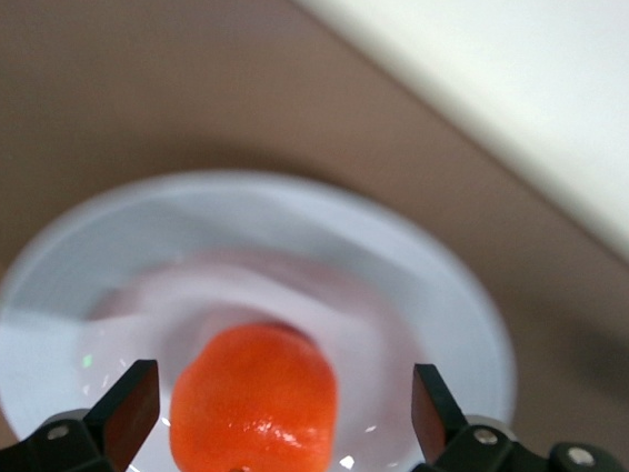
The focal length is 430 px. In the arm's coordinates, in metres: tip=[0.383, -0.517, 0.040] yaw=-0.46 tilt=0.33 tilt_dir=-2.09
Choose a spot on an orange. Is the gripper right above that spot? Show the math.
Orange: pixel (252, 404)
Spot straight below the gripper: (286, 387)
Offset right in the picture ≈ -0.012 m
Offset up in the picture ≈ 0.001 m
Picture right, in the arm's axes = (cos(yaw), sin(yaw)) = (cos(-0.46), sin(-0.46)) = (0.896, -0.444)
Picture up, in the arm's axes = (-sin(yaw), cos(yaw)) = (0.444, 0.896)
Move = offset right × picture right + offset up × picture up = -0.012 × (0.896, -0.444) + 0.001 × (0.444, 0.896) = (-0.010, 0.006) m
Goal = tip + move = (0.383, -0.517) + (-0.010, 0.006) = (0.373, -0.511) m
Length of the move = √((-0.010)² + 0.006²) = 0.012 m
Lined up (within 0.02 m)? 0.012 < 0.02, so yes
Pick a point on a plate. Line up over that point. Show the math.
Plate: pixel (55, 287)
Spot straight below the gripper: (286, 387)
Offset right in the picture ≈ -0.102 m
Offset up in the picture ≈ 0.025 m
Picture right, in the arm's axes = (cos(yaw), sin(yaw)) = (cos(-0.46), sin(-0.46)) = (0.896, -0.444)
Picture up, in the arm's axes = (-sin(yaw), cos(yaw)) = (0.444, 0.896)
Move = offset right × picture right + offset up × picture up = -0.102 × (0.896, -0.444) + 0.025 × (0.444, 0.896) = (-0.080, 0.068) m
Goal = tip + move = (0.383, -0.517) + (-0.080, 0.068) = (0.303, -0.449) m
Length of the move = √((-0.080)² + 0.068²) = 0.105 m
Lined up already (within 0.02 m)? 0.105 ≥ 0.02, so no
